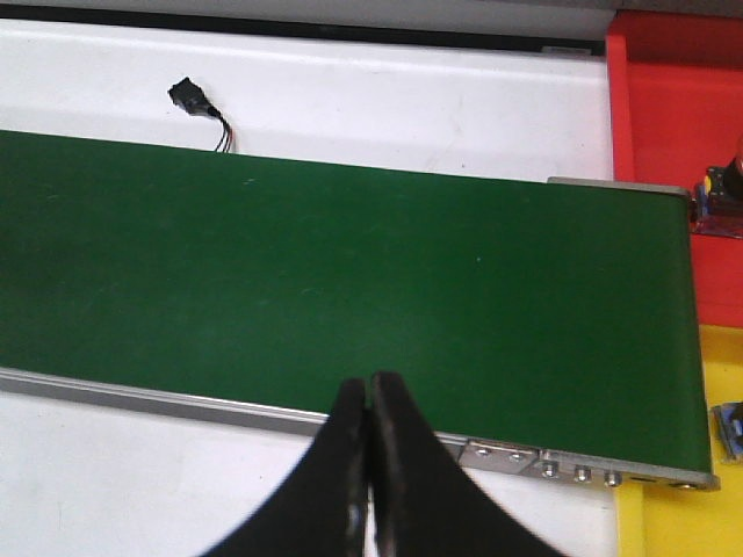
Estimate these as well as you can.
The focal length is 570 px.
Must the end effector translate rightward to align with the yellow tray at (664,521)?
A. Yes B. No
A
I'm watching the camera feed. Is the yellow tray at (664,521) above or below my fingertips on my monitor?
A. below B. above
A
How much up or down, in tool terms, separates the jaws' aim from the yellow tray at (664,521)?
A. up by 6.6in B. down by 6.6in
B
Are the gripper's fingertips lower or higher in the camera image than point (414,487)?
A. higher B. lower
A
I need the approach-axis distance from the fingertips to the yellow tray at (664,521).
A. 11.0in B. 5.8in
B
